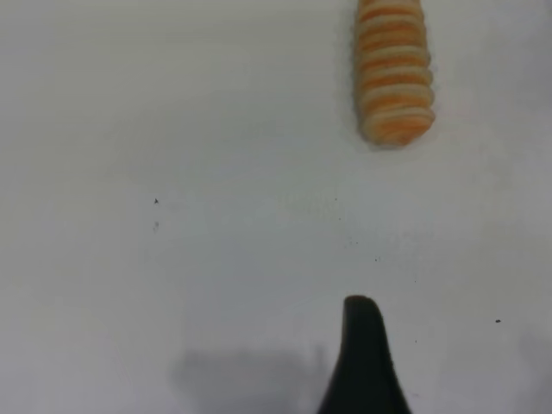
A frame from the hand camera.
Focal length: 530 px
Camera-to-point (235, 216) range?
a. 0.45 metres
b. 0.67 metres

a. 0.45 metres

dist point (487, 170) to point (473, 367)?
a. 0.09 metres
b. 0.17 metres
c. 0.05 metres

b. 0.17 metres

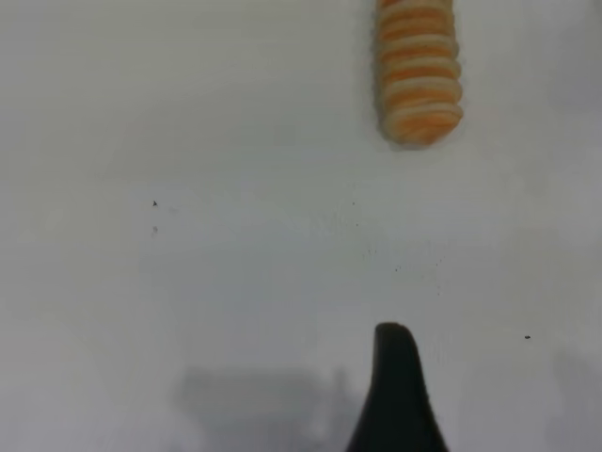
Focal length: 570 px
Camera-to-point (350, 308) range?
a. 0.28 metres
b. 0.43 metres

b. 0.43 metres

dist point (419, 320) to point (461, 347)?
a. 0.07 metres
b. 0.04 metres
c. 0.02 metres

b. 0.04 metres

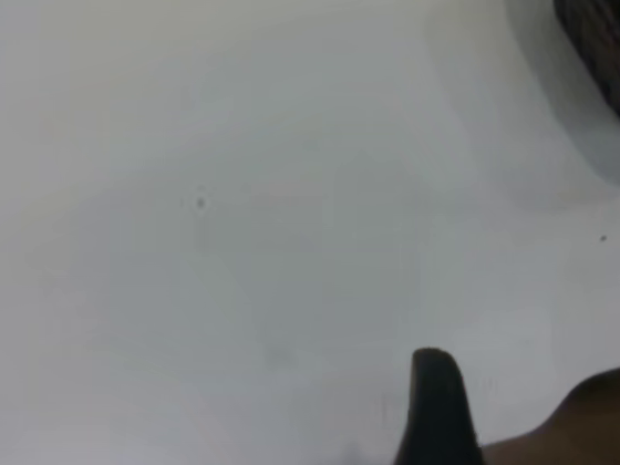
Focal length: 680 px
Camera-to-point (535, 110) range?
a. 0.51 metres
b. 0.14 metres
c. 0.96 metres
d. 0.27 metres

a. 0.51 metres

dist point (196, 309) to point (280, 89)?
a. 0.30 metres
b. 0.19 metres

b. 0.19 metres

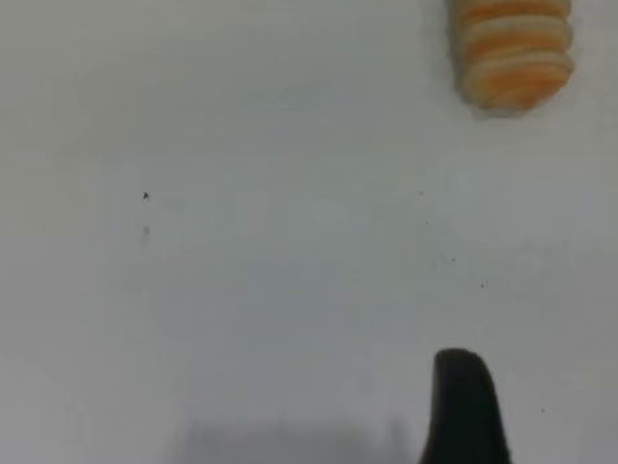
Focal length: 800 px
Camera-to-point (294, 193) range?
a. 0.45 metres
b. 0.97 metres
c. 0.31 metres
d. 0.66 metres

a. 0.45 metres

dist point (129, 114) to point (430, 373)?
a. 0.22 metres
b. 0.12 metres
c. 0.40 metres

a. 0.22 metres

